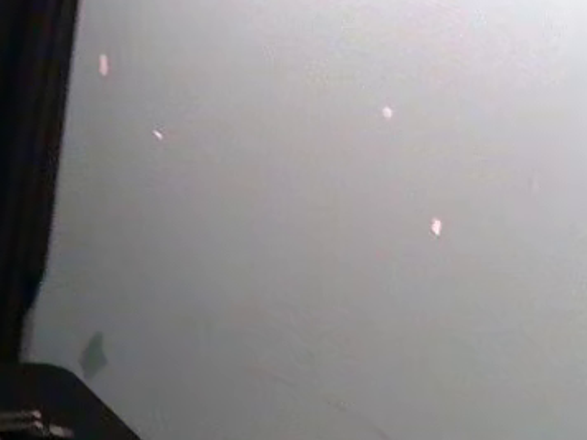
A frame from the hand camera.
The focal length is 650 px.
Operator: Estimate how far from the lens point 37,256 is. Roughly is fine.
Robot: 101 cm
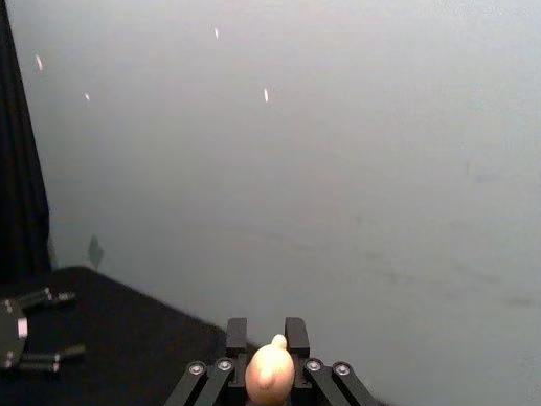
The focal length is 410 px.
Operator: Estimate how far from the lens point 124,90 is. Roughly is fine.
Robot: 69 cm
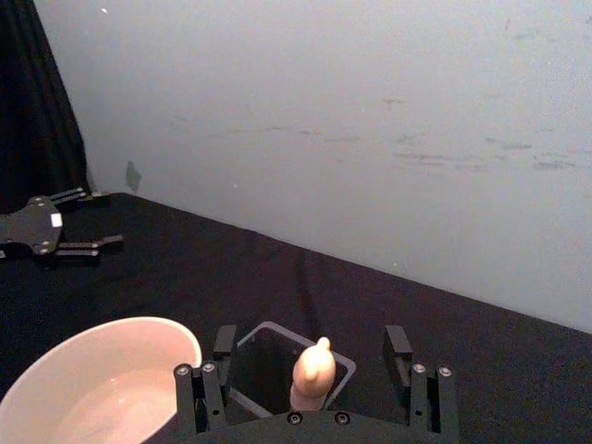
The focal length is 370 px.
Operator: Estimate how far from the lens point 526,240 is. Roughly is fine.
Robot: 37 cm
